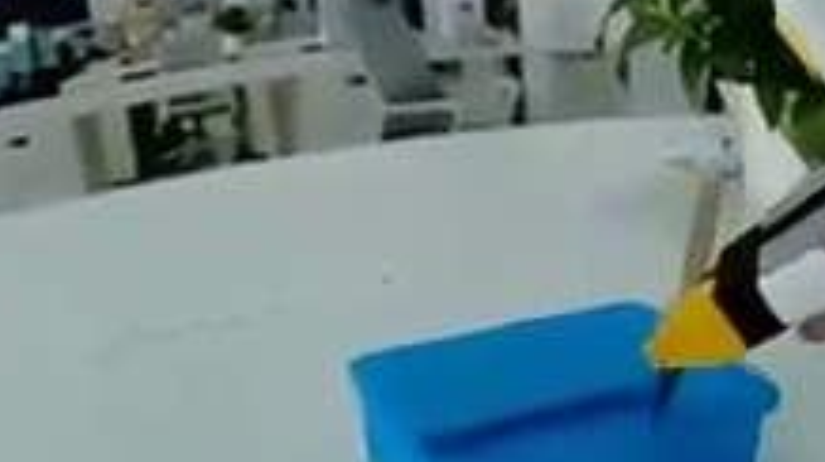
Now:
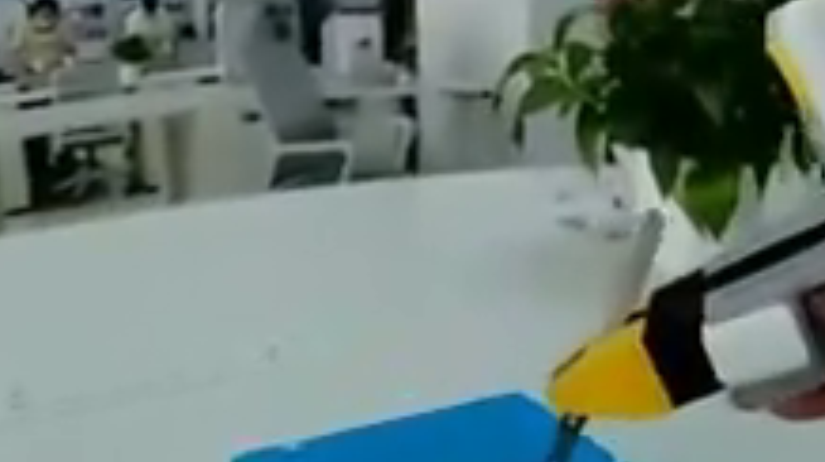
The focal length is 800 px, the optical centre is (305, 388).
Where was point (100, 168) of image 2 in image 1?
[207, 138]
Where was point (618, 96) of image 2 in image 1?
[720, 33]
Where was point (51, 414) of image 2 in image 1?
[165, 343]
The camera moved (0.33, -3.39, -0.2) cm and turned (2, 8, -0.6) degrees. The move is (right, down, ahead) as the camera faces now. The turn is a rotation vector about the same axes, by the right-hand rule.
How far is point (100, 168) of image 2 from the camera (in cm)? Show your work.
Match in image 1: (207, 138)
Lens distortion: too large to triangulate
Depth ≈ 451.3 cm
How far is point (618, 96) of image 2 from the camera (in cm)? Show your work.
Match in image 1: (720, 33)
Lens distortion: too large to triangulate
Depth ≈ 69.0 cm
